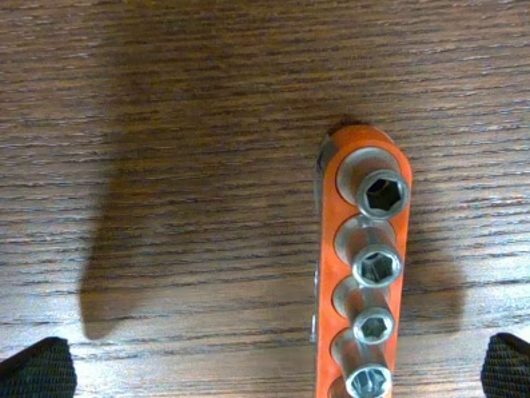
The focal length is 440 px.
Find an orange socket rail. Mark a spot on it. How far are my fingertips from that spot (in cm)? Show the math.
Where the fingertips would meet: pixel (277, 358), depth ≈ 9.5 cm
Orange socket rail: pixel (362, 163), depth ≈ 7.3 cm
Forward = object depth - fingertip depth = 7.3 - 9.5 = -2.2 cm
Right of the fingertips ≈ 1.5 cm
Down from the fingertips ≈ -4.1 cm
Distance = sqrt(forward^2 + right^2 + down^2) = sqrt((-2.2)^2 + 1.5^2 + (-4.1)^2) = 4.9 cm
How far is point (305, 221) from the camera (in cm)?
9.3
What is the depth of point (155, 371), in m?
0.108
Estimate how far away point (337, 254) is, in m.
0.082
